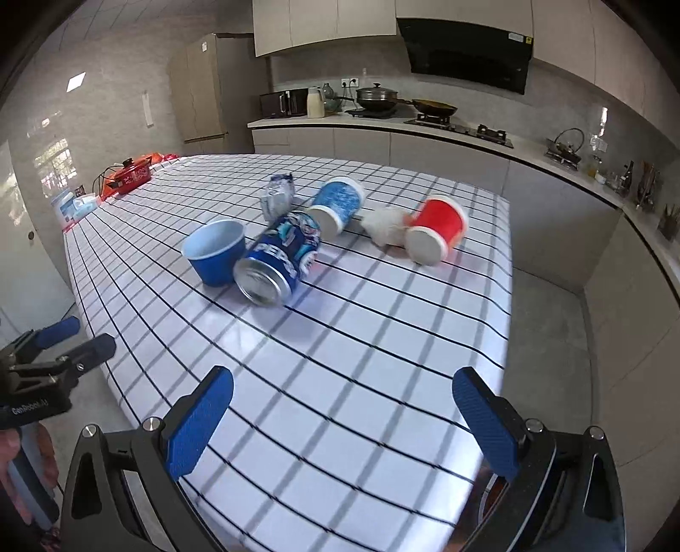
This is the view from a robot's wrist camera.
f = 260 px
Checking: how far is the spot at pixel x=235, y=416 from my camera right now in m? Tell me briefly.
Approximately 0.184 m.
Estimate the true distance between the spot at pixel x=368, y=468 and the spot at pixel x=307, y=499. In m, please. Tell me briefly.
0.049 m
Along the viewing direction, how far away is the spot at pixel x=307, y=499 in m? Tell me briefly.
It's 0.139 m away.
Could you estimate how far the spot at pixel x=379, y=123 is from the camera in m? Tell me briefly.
It's 1.417 m away.
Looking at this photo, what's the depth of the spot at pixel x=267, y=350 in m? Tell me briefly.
Depth: 0.230 m.
